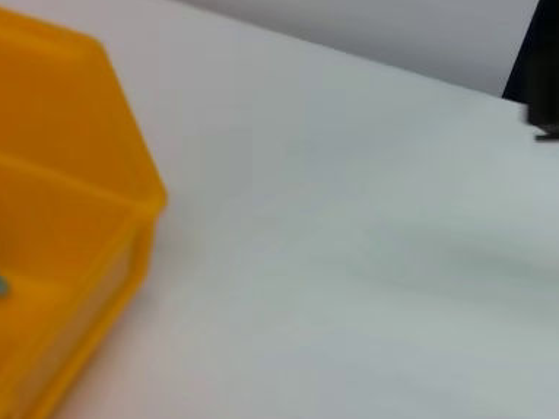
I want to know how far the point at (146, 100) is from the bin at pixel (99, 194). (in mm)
202 millimetres

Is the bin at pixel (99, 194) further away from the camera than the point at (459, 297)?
no

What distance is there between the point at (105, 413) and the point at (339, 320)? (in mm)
124 millimetres

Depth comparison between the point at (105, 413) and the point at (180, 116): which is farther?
the point at (180, 116)

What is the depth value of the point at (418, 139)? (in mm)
590 millimetres

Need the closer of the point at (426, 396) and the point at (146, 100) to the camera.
the point at (426, 396)

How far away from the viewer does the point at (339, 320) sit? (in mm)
428 millimetres

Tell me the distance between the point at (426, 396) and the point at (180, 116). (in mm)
251 millimetres

